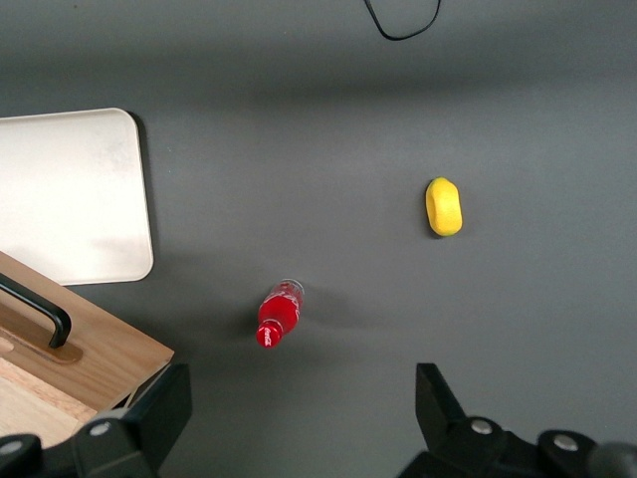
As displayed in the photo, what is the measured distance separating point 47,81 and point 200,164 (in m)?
0.270

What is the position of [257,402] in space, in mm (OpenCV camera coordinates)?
(-110, 272, 637)

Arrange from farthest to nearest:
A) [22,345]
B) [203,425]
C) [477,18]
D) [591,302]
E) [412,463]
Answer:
1. [203,425]
2. [591,302]
3. [477,18]
4. [22,345]
5. [412,463]

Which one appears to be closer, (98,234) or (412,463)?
(412,463)

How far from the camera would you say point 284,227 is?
60.3 cm

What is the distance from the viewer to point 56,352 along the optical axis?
1.139 ft

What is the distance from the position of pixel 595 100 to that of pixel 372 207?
369 millimetres

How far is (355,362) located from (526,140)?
0.436 meters

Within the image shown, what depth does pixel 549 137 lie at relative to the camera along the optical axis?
0.577 meters

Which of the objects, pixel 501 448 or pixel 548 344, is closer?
pixel 501 448

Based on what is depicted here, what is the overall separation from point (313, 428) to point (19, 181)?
0.623 m

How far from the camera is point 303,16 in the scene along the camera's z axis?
0.569 m

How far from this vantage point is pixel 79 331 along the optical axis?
0.391m

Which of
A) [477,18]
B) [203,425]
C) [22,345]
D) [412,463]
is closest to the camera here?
[412,463]

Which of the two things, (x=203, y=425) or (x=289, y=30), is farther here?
(x=203, y=425)

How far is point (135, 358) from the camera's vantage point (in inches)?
16.04

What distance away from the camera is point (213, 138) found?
59.2cm

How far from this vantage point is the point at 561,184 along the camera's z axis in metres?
0.584

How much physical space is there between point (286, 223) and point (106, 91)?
346 mm

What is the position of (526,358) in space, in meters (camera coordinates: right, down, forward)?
(0.327, 0.193, 0.614)

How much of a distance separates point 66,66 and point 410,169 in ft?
1.818

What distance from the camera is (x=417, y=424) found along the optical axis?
24.88 inches

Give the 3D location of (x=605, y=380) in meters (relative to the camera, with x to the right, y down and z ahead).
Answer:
(0.458, 0.229, 0.615)
